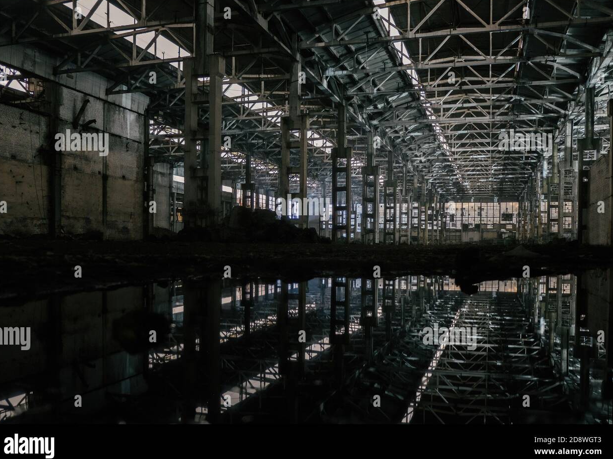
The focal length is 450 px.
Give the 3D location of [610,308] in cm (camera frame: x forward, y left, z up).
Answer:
(419, -280, -72)

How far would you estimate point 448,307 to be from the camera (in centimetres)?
442

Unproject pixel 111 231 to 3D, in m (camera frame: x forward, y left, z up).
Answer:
(22.08, 9.52, -0.12)

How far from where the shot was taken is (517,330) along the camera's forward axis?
11.2 ft

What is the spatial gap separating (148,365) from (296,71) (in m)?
18.3

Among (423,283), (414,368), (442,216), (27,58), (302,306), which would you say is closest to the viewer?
(414,368)

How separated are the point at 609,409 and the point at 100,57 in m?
22.2

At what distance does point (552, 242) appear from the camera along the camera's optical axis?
2420 cm

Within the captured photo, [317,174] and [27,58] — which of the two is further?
[317,174]

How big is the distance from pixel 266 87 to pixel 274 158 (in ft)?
50.6

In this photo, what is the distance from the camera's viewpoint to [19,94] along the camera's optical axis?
59.6 feet

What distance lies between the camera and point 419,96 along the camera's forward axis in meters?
26.0

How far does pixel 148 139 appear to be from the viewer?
978 inches

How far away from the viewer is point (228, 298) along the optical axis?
450cm

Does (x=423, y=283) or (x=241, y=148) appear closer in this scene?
(x=423, y=283)

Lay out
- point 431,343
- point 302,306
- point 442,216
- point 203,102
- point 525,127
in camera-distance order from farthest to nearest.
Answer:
point 442,216, point 525,127, point 203,102, point 302,306, point 431,343

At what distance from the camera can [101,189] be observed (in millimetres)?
21738

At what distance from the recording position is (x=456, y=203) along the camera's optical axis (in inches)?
3146

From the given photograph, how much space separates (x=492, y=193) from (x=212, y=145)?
64.2 metres

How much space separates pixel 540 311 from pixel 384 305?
4.88 feet

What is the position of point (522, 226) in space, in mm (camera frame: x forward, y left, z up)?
(59797, -28289, 387)

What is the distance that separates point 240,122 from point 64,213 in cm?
1325

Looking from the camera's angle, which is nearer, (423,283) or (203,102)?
(423,283)
